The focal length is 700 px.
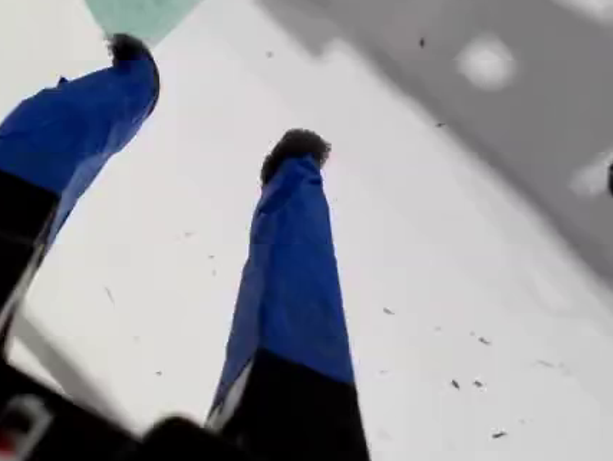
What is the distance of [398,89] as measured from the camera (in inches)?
7.74

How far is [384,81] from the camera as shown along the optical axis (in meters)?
0.197

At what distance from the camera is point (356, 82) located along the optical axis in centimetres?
20.2

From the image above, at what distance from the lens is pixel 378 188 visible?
219mm

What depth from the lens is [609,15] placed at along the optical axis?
15.9 centimetres

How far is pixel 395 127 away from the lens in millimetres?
204
